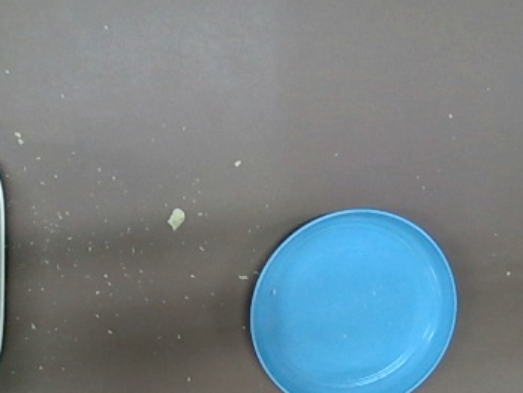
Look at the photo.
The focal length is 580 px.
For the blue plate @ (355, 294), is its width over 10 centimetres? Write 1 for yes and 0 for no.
1

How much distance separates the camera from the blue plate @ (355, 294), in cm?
55.8 centimetres

